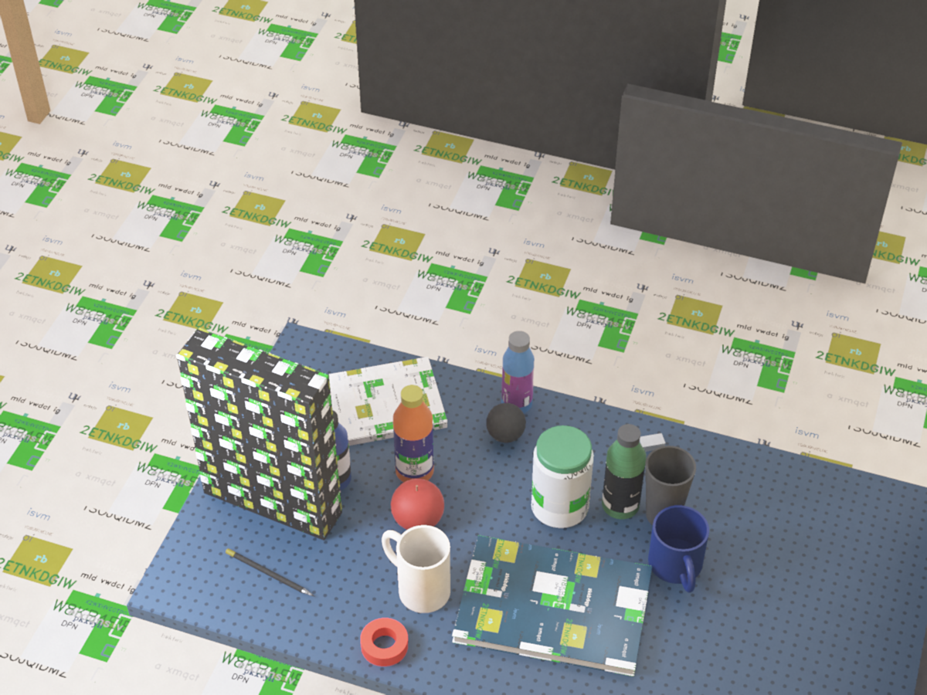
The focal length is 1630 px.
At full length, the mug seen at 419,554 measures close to 0.1 meters.
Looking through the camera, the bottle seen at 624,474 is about 2.2 meters away.
